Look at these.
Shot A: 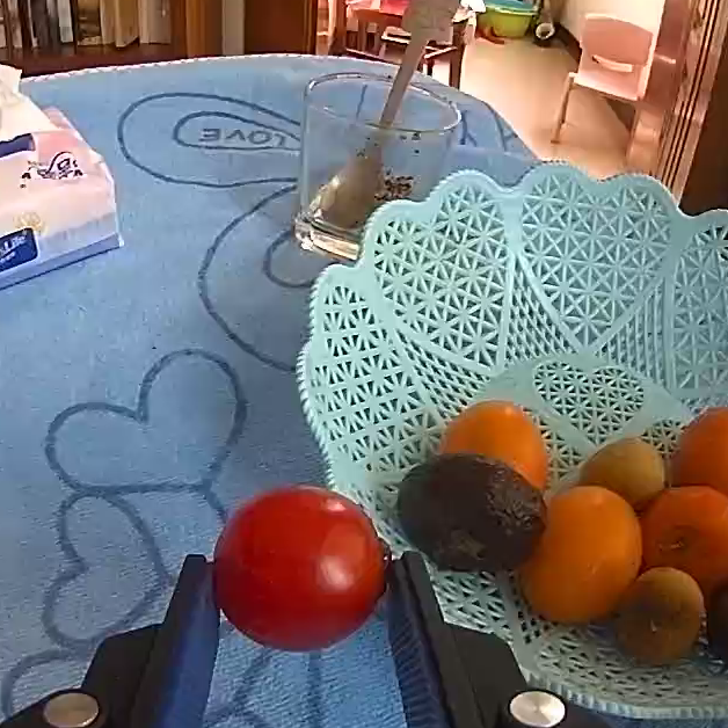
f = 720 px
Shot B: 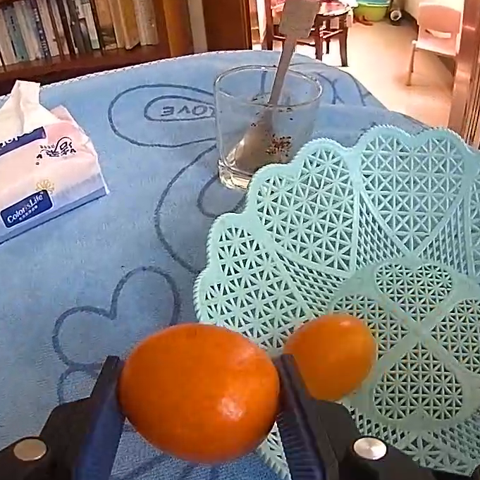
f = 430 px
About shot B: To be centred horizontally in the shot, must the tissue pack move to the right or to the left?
right
